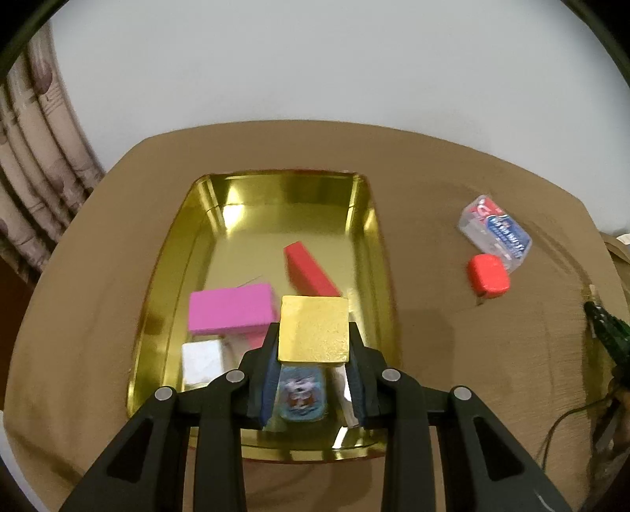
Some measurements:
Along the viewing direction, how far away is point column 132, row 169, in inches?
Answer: 12.9 inches
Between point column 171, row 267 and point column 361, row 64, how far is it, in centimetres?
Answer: 39.9 centimetres
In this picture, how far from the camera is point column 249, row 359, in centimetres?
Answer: 9.1 centimetres
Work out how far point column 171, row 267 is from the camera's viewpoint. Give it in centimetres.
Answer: 17.4 centimetres
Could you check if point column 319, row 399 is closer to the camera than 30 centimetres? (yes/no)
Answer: yes
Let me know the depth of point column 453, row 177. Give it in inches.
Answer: 11.6 inches
